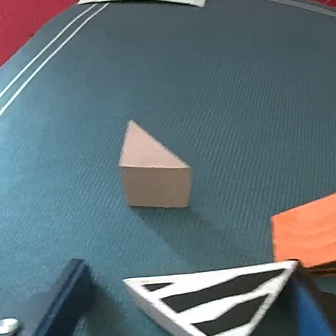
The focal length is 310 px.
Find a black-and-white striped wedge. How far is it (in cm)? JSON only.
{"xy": [216, 304], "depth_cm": 9.2}
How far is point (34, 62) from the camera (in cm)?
22.3
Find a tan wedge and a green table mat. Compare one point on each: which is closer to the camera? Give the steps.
Tan wedge: at (153, 175), depth: about 12.4 cm
Green table mat: at (235, 90), depth: about 20.1 cm
Depths: 12.4 < 20.1
Answer: tan wedge
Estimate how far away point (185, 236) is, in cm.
13.4
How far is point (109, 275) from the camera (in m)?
0.121
